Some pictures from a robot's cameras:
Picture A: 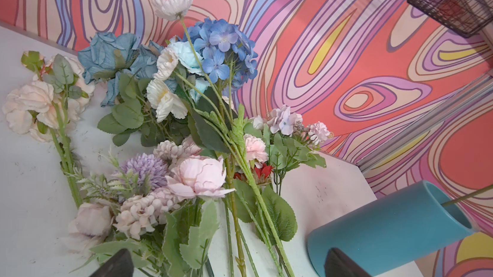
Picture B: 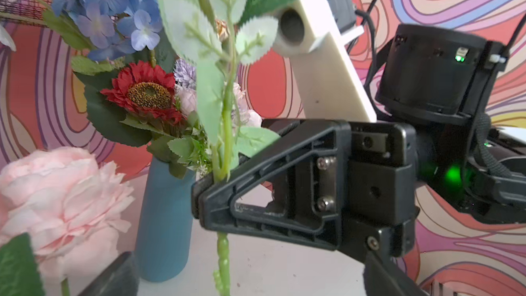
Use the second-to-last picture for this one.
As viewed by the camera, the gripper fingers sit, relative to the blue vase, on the left.
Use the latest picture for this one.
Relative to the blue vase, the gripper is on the right.
